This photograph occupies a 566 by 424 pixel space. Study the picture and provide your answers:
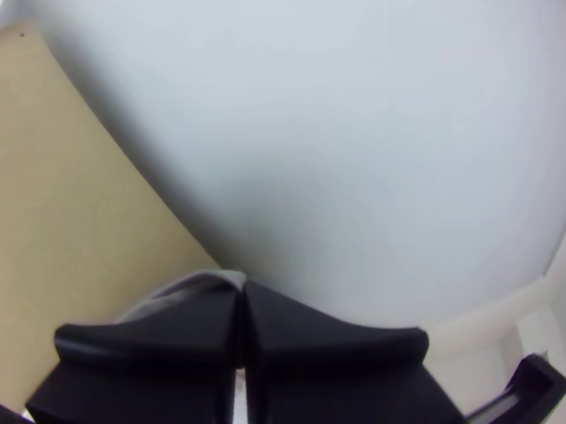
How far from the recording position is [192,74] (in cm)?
42.5

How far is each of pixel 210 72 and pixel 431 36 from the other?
42.1 centimetres

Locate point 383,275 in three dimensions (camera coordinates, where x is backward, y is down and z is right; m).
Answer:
(-0.788, 0.191, 0.316)

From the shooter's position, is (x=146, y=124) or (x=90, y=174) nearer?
(x=90, y=174)

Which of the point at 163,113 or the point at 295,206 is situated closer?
the point at 163,113

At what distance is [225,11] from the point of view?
0.35m

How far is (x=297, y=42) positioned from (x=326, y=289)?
697 mm

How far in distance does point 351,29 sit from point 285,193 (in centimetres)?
36.8

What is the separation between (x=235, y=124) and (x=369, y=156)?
0.28 meters

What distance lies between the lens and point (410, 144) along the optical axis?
51.2 cm

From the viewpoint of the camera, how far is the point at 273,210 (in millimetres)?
627

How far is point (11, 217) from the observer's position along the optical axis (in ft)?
0.48

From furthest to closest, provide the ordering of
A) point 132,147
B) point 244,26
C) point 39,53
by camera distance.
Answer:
point 132,147 > point 244,26 > point 39,53

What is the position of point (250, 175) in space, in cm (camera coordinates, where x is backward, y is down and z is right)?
(-56.6, -7.7, -6.8)

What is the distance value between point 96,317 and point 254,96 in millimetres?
424

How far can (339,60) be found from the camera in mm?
414

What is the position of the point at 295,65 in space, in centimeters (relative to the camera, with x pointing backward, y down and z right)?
(-42.2, -25.3, 2.9)

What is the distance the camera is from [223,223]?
65.7cm

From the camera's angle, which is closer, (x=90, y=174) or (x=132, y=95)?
(x=90, y=174)

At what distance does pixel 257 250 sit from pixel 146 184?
1.370 ft

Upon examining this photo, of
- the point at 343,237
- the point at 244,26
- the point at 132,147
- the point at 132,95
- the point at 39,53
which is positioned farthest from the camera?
the point at 343,237

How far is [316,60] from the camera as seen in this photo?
16.37 inches

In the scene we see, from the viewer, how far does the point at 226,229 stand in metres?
0.67
